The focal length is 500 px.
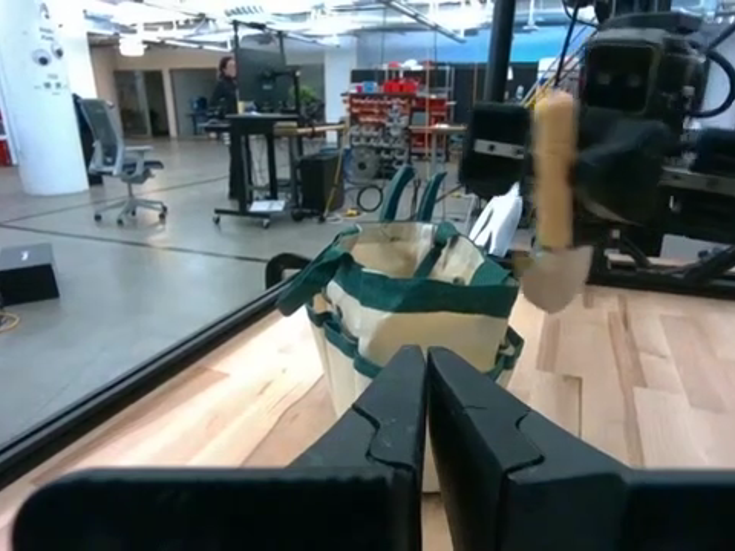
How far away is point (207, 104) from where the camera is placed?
5041 mm

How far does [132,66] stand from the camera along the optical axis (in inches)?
196.32

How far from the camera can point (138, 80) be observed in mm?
5020

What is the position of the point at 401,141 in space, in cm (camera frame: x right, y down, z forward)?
(29.9, -115.8, 428.8)

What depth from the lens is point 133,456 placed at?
38.1cm

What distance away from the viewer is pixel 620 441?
0.394 meters

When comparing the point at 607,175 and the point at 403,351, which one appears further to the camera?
the point at 607,175

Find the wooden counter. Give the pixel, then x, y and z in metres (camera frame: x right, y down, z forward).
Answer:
(683, 414), at (0.278, 0.122, 0.424)

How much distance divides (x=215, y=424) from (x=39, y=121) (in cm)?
485.3

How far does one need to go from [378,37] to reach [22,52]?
296.1 cm

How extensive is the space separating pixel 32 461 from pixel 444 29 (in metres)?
4.794

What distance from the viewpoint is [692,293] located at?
2.217 feet

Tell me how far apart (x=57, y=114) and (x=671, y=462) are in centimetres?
510.1

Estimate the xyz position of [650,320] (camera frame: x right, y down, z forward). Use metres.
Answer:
(0.346, 0.055, 0.595)

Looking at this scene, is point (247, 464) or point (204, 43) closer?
point (247, 464)

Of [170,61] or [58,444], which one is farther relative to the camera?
[170,61]

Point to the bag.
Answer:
(415, 329)

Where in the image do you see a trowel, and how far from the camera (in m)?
(555, 192), 0.261 m

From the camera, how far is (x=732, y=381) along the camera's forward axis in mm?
469

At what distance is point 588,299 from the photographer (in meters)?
0.665
